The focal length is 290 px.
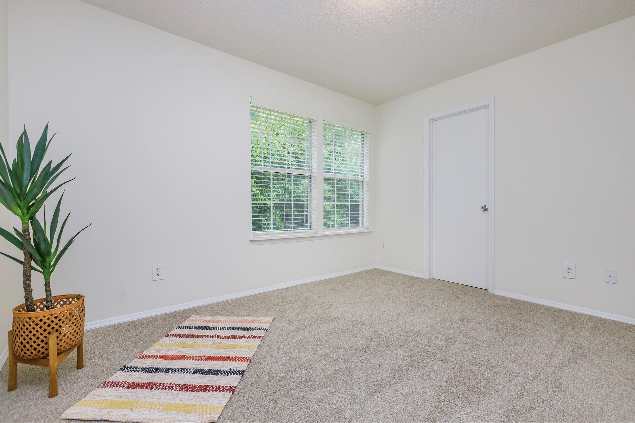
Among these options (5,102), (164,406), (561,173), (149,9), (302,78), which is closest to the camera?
(164,406)

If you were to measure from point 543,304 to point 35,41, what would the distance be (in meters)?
4.68

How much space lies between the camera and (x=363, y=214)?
14.2 ft

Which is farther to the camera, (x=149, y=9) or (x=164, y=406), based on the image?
(x=149, y=9)

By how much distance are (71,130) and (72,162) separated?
231 millimetres

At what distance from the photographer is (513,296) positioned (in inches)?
117

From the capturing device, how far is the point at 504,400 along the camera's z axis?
137cm

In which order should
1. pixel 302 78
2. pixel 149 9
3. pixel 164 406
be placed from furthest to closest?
pixel 302 78, pixel 149 9, pixel 164 406

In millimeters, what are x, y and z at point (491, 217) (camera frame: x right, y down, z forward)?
(1888, 70, 3133)

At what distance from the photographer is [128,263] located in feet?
7.73

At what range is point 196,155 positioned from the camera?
2713mm

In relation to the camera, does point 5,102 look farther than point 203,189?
No

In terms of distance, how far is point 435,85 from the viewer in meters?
3.64

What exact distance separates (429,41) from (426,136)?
1.28 metres

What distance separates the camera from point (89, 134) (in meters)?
2.20

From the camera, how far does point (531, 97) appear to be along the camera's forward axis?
112 inches

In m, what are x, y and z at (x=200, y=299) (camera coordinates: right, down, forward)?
(-1.11, 0.84, 2.74)

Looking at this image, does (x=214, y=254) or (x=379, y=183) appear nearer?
(x=214, y=254)

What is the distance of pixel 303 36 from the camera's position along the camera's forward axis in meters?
2.58

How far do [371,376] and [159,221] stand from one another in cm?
208

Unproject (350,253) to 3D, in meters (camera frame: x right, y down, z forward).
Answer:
(0.46, 0.60, 4.07)

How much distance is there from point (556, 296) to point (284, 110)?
3.32 metres

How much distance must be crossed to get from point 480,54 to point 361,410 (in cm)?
325
